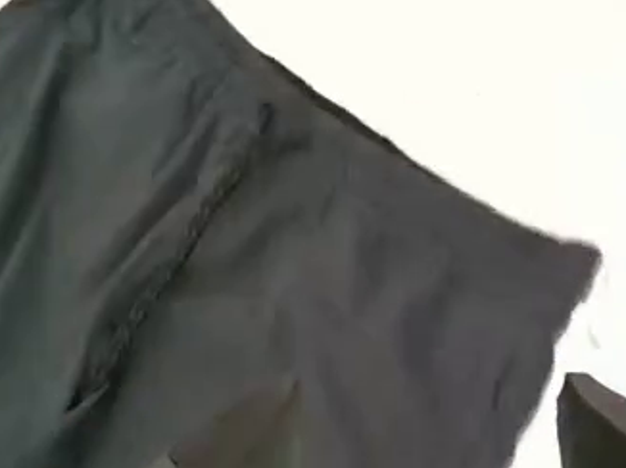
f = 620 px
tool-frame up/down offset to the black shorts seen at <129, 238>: Down by 51 millimeters
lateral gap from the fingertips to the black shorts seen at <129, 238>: Left by 169 millimeters
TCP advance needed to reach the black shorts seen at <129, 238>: 297 millimeters
